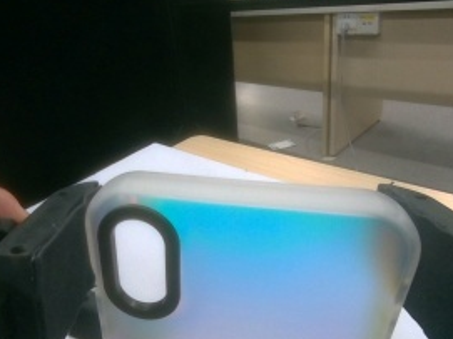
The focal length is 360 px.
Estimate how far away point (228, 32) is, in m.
1.308
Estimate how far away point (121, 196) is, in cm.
7.6
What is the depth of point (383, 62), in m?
1.460
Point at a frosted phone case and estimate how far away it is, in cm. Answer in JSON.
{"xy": [253, 289], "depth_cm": 8.0}
